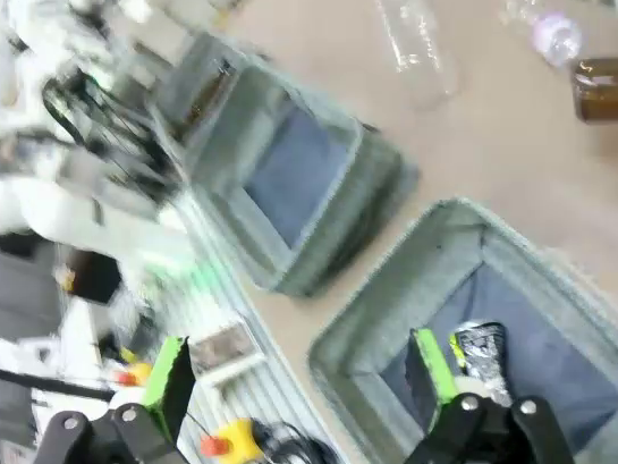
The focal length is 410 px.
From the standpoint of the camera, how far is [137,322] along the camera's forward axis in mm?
951

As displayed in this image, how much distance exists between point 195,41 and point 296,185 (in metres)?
0.476

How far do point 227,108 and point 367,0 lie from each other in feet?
1.016

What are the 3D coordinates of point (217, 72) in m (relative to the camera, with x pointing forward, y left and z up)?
(0.848, 0.203, 0.357)

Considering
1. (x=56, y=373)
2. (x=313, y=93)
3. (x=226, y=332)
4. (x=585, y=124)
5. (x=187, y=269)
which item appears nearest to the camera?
(x=585, y=124)

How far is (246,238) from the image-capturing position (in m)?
0.573

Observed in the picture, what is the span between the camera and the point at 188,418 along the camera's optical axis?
0.794 meters

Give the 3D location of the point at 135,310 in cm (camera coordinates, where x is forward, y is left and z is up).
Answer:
(97.2, 44.3, -20.2)

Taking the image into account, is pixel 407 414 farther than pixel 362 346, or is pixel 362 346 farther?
pixel 362 346

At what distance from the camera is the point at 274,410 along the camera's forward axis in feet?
2.166

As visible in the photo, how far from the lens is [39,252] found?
3.406 m

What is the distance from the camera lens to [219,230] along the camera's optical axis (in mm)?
559

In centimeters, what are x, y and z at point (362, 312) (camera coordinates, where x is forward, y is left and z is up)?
(39.5, -5.3, -7.9)

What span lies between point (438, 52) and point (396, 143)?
14.6 cm

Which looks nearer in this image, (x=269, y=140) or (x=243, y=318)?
(x=269, y=140)

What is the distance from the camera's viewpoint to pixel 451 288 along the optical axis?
39.2cm

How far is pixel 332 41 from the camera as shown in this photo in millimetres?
645

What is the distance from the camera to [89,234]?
2.668 ft

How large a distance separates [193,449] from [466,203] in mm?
737

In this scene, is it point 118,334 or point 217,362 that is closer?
point 217,362

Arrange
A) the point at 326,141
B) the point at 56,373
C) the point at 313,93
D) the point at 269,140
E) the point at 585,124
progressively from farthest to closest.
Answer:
1. the point at 56,373
2. the point at 269,140
3. the point at 326,141
4. the point at 313,93
5. the point at 585,124

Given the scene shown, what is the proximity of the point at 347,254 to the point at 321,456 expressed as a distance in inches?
12.86

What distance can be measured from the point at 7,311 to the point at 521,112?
4.181 meters
